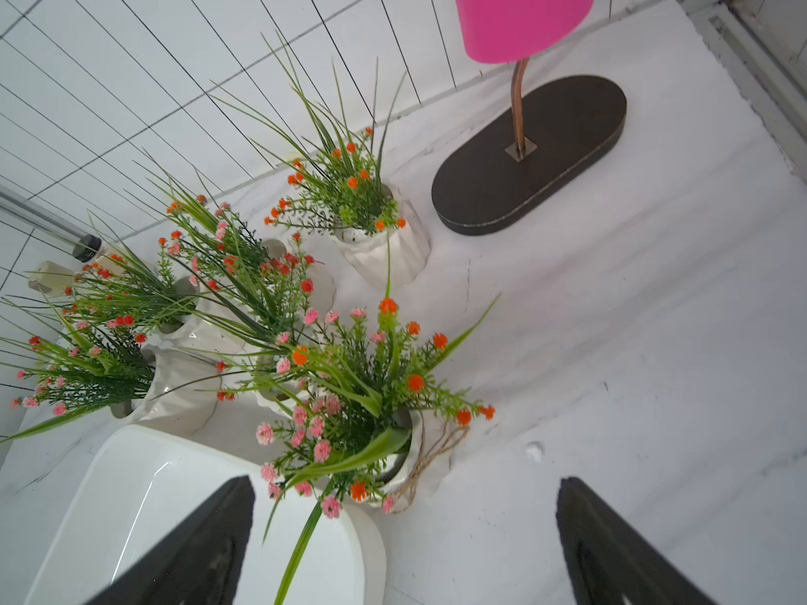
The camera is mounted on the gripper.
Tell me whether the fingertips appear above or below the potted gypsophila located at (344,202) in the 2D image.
below

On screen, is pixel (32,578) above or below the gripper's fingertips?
below

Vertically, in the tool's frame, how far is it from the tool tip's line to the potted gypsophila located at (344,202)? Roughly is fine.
up 0.03 m

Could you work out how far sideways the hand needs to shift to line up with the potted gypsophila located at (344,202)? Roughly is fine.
left 0.05 m

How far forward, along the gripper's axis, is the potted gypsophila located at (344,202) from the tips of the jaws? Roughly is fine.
0.22 m

